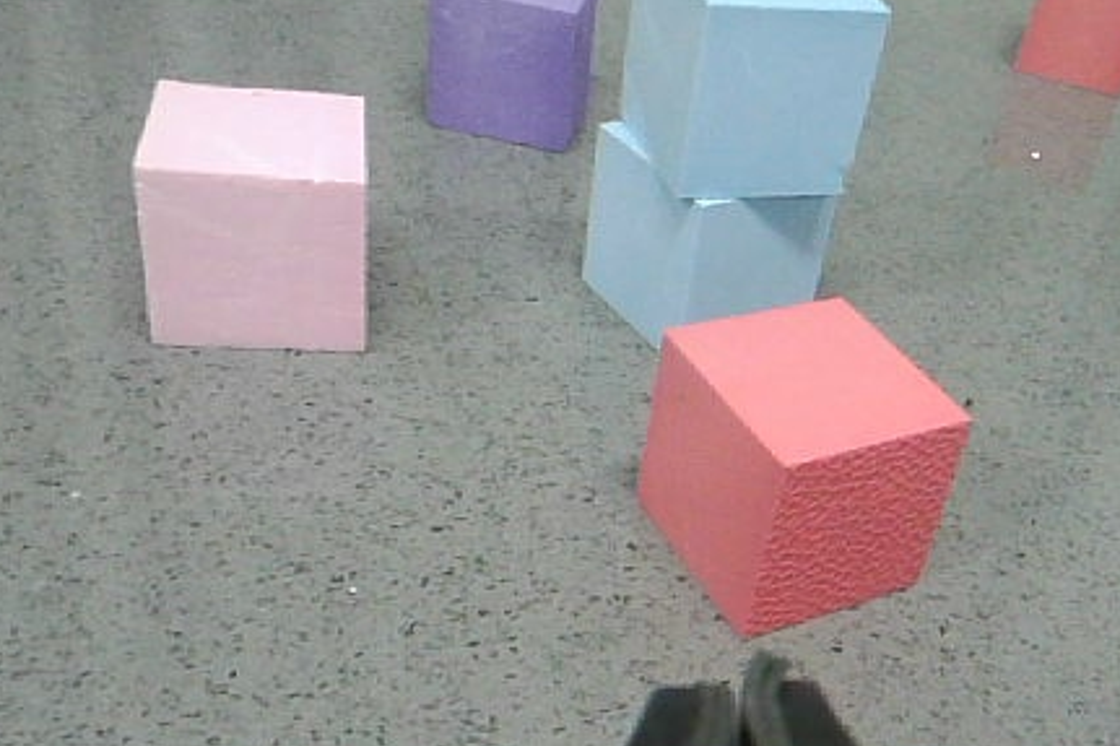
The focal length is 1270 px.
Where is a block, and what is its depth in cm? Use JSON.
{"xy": [801, 450], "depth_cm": 30.6}
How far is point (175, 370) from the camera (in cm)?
38.4
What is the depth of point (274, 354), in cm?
39.8
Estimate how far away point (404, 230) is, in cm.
46.9
